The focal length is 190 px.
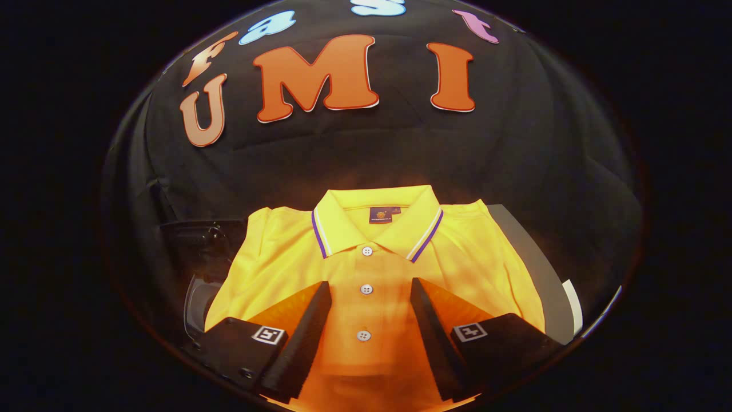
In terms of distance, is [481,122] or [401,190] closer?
[401,190]

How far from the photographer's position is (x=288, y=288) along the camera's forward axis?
5.41 inches

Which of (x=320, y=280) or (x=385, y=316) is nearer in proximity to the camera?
(x=385, y=316)

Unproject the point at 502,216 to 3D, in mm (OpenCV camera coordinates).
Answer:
(186, 4, 219)

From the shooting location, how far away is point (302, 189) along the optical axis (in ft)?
2.165

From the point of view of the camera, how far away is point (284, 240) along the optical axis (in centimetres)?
18.4

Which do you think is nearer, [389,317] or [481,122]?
[389,317]

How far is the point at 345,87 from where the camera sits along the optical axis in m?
0.433

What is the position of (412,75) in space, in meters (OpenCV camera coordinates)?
(0.125, -0.485, 0.411)

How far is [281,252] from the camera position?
0.575ft

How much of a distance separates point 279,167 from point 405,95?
50.5cm

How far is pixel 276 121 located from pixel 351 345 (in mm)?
654

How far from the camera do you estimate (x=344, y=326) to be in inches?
4.19

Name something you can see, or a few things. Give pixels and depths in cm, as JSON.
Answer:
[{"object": "folded yellow polo shirt", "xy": [371, 257], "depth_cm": 15.7}]

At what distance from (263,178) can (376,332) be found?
0.700 metres

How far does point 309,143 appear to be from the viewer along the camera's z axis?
0.547 m

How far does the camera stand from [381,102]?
1.550 feet

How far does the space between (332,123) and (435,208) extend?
18.71 inches
